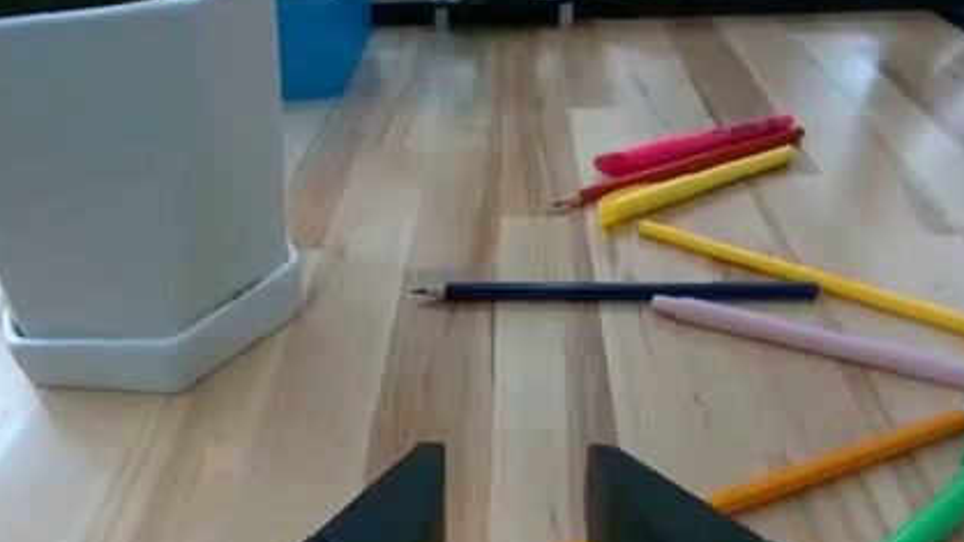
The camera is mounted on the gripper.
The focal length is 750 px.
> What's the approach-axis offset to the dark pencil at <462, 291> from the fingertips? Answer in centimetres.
About 22.8 centimetres along the axis.
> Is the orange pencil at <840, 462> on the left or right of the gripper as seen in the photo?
Right, judging by the image.
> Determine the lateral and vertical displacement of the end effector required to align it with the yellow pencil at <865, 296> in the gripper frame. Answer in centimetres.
To center the yellow pencil at <865, 296> on the tool axis, the gripper moves 16.3 centimetres right and 3.1 centimetres down.
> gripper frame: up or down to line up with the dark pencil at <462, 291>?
For pointing at the dark pencil at <462, 291>, the required vertical shift in the gripper's frame is down.
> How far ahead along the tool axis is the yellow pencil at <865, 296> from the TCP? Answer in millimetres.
212 millimetres or so.
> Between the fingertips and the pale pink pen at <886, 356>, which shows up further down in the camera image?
The fingertips are further down in the camera image.
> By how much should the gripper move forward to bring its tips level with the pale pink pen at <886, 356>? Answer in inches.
About 6.9 inches.
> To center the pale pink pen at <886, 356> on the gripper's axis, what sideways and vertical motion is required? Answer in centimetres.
To line the gripper up with the pale pink pen at <886, 356> in its own frame, it should move 15.5 centimetres right and 4.4 centimetres down.
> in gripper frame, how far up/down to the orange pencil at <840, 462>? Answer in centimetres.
The up/down offset of the orange pencil at <840, 462> from the tool axis, in gripper coordinates, is 6.3 centimetres down.
